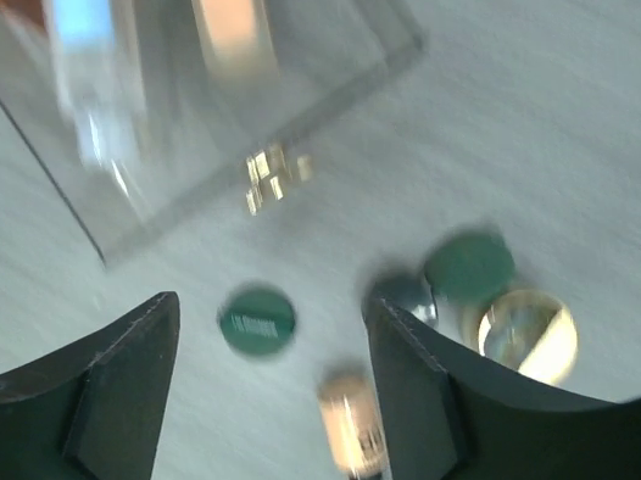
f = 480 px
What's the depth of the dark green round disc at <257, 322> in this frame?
About 32.3 cm from the camera.
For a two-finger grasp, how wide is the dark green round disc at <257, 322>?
My estimate is 5.0 cm.
